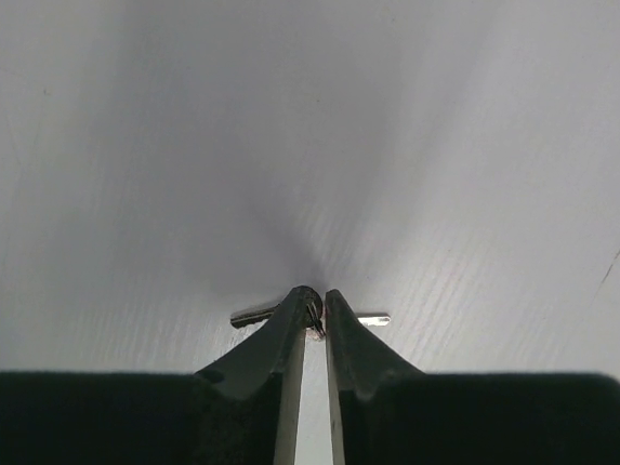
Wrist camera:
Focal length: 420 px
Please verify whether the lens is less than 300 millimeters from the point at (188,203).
Yep.
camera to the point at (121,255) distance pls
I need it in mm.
144
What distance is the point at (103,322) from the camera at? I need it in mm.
150
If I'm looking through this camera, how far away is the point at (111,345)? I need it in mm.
153
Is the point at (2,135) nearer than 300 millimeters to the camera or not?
Yep.
